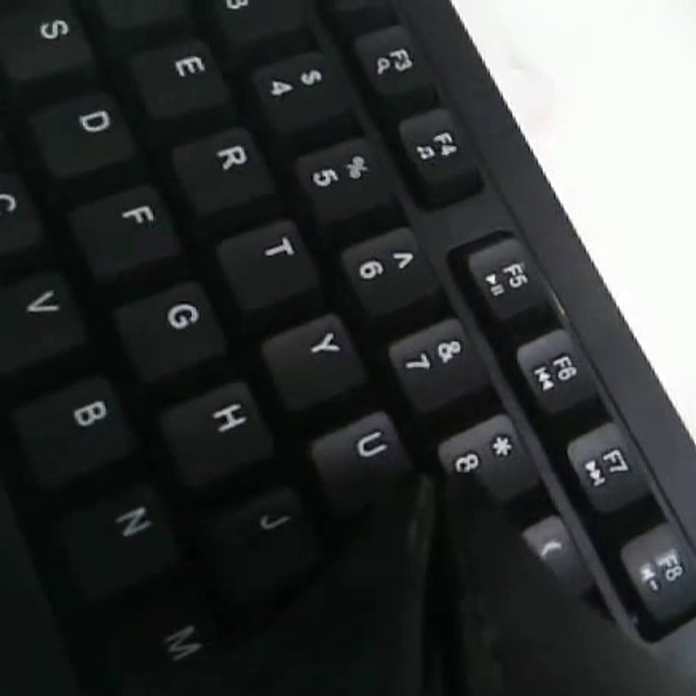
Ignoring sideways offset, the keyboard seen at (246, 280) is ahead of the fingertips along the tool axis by 27mm.
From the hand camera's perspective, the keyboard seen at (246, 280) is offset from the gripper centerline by 39mm up.
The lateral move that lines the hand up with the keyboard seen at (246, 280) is 31mm to the left.
